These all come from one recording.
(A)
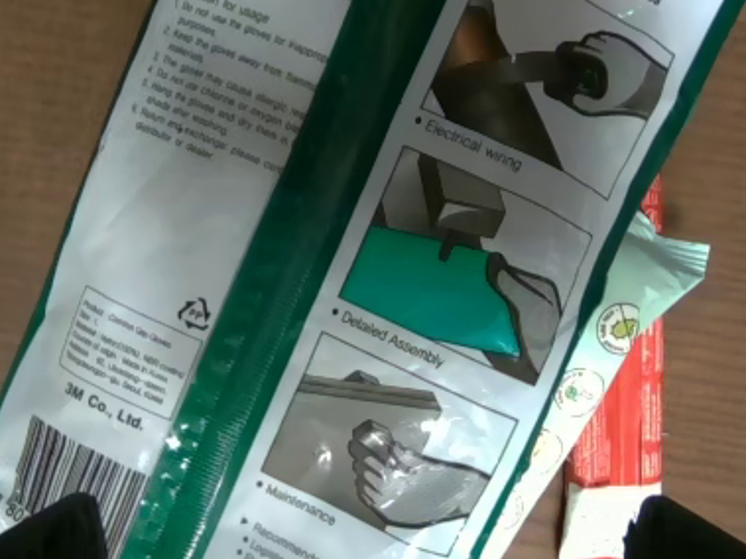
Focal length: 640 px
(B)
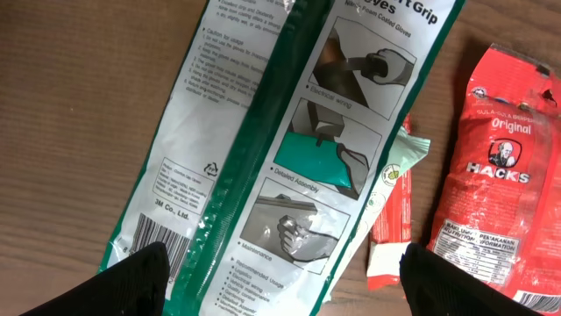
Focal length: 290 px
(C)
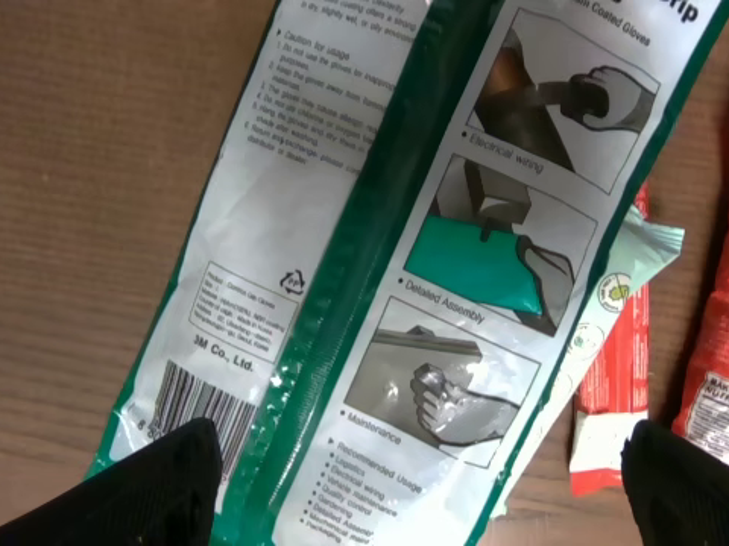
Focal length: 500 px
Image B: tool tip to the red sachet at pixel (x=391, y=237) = 11.8 cm
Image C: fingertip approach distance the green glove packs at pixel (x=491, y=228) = 6.5 cm
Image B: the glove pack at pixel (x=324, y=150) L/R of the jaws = right
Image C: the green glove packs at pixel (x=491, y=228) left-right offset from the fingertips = right: 2.2 cm
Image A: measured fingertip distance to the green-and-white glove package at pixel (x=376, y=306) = 6.4 cm
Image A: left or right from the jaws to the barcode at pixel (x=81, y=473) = left
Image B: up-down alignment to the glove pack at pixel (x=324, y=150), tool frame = up: 1.1 cm
